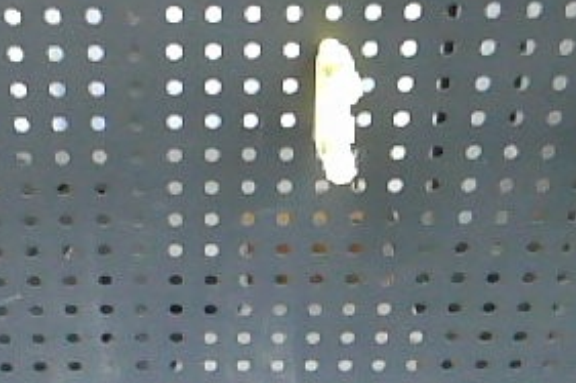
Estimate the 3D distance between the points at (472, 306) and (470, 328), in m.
0.012
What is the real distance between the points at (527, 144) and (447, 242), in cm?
5.5
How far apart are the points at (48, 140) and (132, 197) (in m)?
0.044
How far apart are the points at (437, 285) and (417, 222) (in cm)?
3.6
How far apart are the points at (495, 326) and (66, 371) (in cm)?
20.0
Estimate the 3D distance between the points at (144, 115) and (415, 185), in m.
0.120
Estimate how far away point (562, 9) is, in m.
0.402
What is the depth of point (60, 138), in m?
0.420
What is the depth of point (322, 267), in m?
0.449
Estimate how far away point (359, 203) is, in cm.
43.5
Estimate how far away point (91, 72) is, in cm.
40.8
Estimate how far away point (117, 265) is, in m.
0.450
